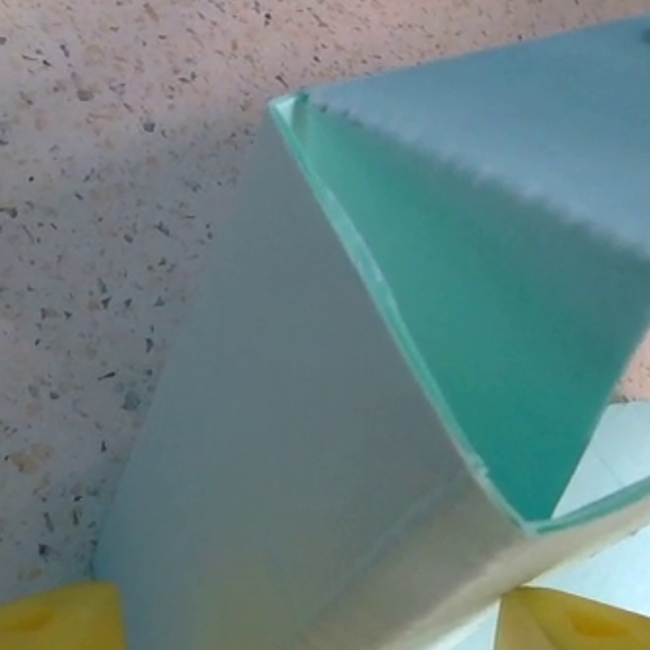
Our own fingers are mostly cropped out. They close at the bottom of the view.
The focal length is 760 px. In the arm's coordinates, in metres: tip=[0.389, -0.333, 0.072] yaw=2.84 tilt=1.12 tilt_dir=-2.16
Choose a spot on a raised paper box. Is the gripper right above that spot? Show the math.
Raised paper box: at (335, 464)
Where the gripper would land: (307, 623)
Offset right in the picture ~ -0.014 m, after correcting for the viewing angle (in raw pixels, the point is right of the landing spot)
Offset up in the picture ~ 0.007 m
Picture right, in the arm's axes = (cos(yaw), sin(yaw)) = (cos(2.84), sin(2.84)) = (-0.955, 0.297)
Picture up, in the arm's axes = (-sin(yaw), cos(yaw)) = (-0.297, -0.955)
Move = offset right * picture right + offset up * picture up = -0.014 * (-0.955, 0.297) + 0.007 * (-0.297, -0.955) = (0.011, -0.011) m
New position = tip + move = (0.389, -0.333) + (0.011, -0.011) = (0.400, -0.344) m
Distance to move = sqrt(0.011**2 + (-0.011)**2) = 0.016 m
Lined up (within 0.02 m)? 0.016 < 0.02, so yes
